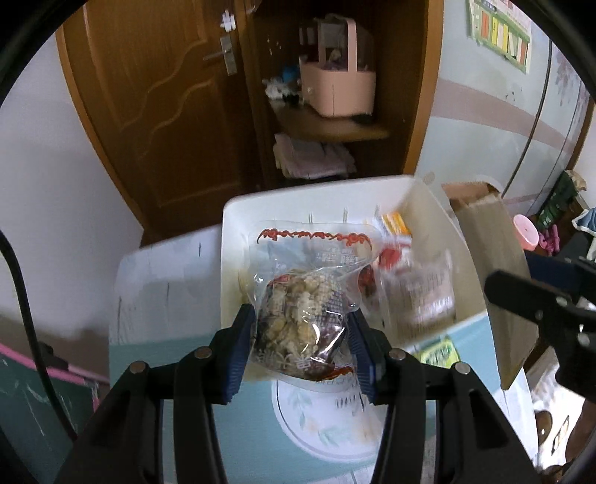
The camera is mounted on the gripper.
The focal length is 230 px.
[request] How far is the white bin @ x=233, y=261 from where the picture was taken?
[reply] 0.295 meters
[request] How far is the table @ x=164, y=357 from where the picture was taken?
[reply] 0.272 meters
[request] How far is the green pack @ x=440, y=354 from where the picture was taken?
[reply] 0.235 meters
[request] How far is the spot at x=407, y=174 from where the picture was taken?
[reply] 0.577 meters
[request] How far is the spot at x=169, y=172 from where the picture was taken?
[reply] 1.050 meters
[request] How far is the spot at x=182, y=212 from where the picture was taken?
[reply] 1.285 meters
